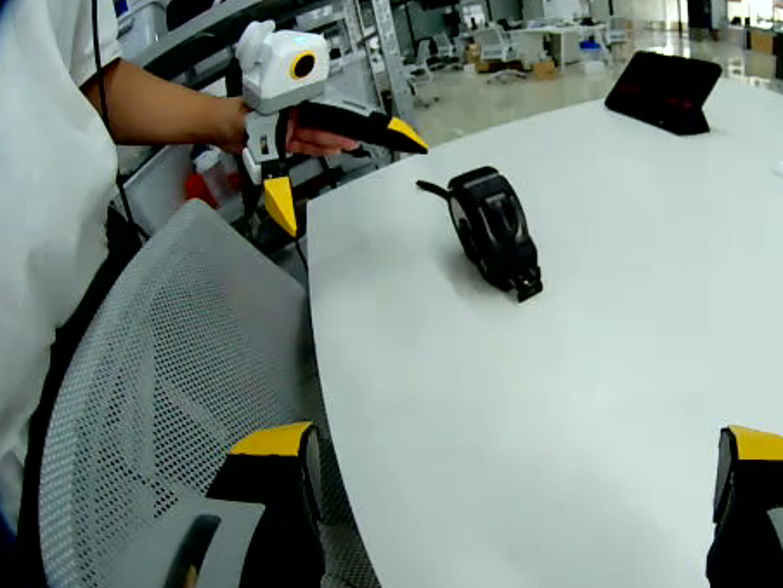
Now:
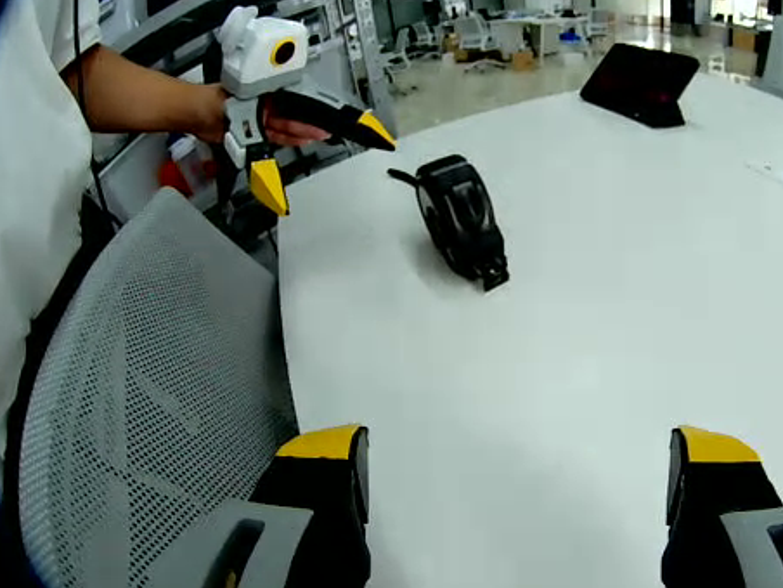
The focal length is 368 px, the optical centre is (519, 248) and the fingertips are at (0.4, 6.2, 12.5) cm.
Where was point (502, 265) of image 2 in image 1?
[536, 275]
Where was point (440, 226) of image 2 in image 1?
[474, 238]
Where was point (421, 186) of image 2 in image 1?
[454, 198]
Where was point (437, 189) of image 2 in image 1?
[470, 201]
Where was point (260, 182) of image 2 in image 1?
[272, 201]
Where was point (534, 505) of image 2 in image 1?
[568, 511]
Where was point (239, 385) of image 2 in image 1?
[270, 396]
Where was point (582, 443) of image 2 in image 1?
[618, 448]
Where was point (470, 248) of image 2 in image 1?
[504, 259]
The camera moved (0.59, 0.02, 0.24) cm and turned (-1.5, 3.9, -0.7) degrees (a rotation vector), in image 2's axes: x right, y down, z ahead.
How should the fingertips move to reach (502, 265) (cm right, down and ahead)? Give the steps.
Same point in image 1: (536, 275)
Lens distortion: small
Without the rotation = (536, 275) rotated by (1.5, -3.9, 0.7) degrees = (511, 265)
Parallax in x = 511 − 502 = 9 px, too small to triangulate
Depth ≈ 28.5 cm
Right of the camera = (x − centre x) × depth / focal length = (502 − 519) × 28.5 / 368 = -1.3 cm
Down from the camera = (y − centre y) × depth / focal length = (265 − 248) × 28.5 / 368 = 1.3 cm
From the fingertips = (right, down, depth) − fingertips = (-1.3, 1.3, 28.5) − (0.4, 6.2, 12.5) = (-1.7, -4.9, 16.0) cm
If I closed now, would that point be between the fingertips? no
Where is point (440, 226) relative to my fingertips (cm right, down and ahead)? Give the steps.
Same point in image 1: (474, 238)
Lens distortion: small
Without the rotation = (474, 238) rotated by (1.5, -3.9, 0.7) degrees = (448, 227)
Parallax in x = 448 − 440 = 8 px, too small to triangulate
Depth ≈ 29.1 cm
Right of the camera = (x − centre x) × depth / focal length = (440 − 519) × 29.1 / 368 = -6.2 cm
Down from the camera = (y − centre y) × depth / focal length = (226 − 248) × 29.1 / 368 = -1.7 cm
From the fingertips = (right, down, depth) − fingertips = (-6.2, -1.7, 29.1) − (0.4, 6.2, 12.5) = (-6.6, -7.9, 16.6) cm
If I closed now, would that point be between the fingertips? no
